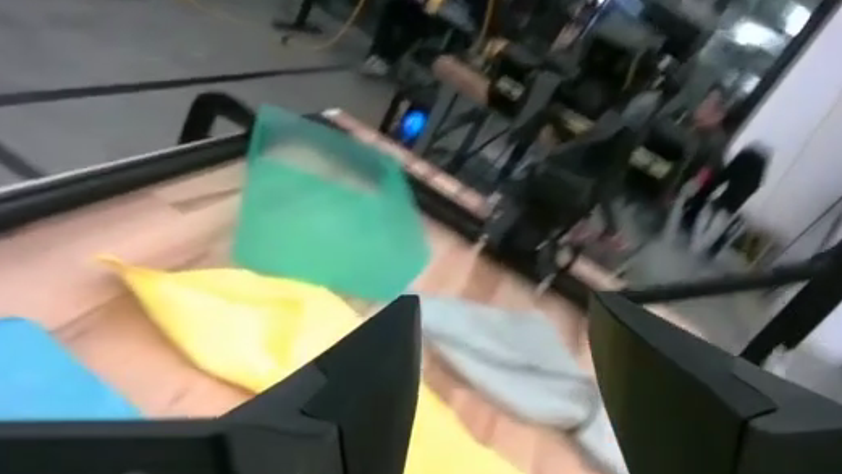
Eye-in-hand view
the blue cloth at (8, 376) lateral side vs the fingertips = left
jaws-to-yellow towel at (249, 324) translation (inches) = left: 6.7, down: 6.1 and forward: 10.1
forward gap from the gripper tips along the gripper's axis to the blue cloth at (8, 376) (inches) = 5.6
